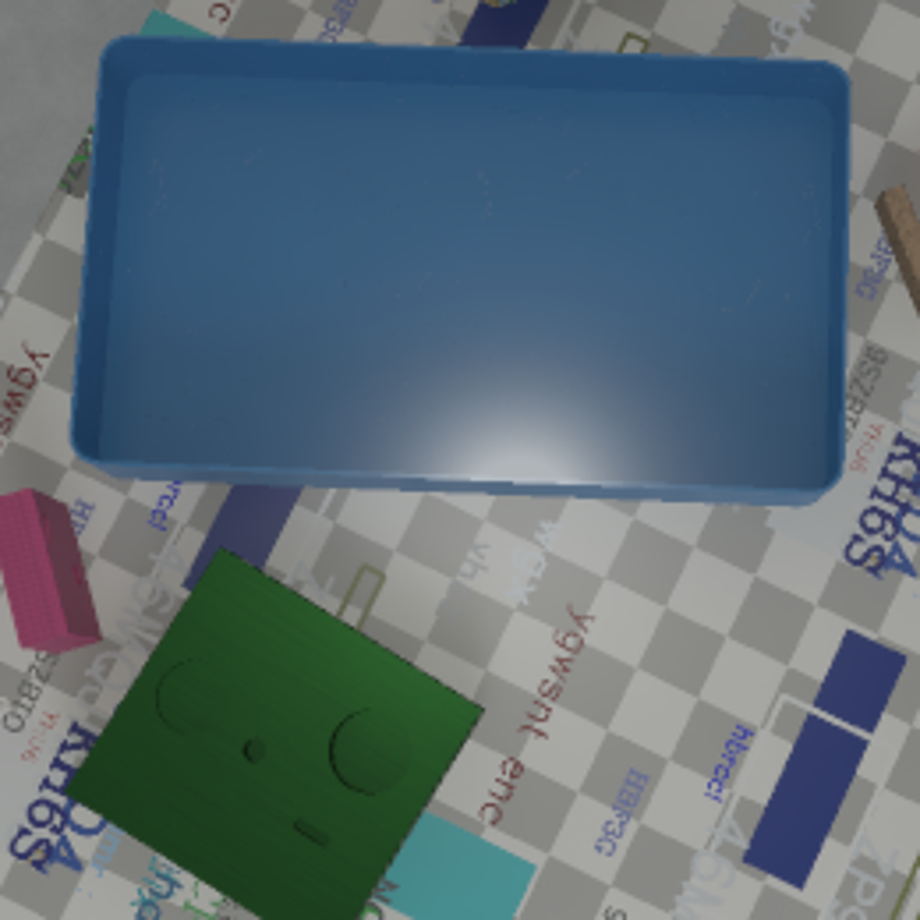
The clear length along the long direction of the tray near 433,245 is 31.7 centimetres.
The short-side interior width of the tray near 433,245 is 18.2 centimetres.
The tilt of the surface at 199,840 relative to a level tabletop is 0 deg.
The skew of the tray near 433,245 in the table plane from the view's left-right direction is 3 deg.
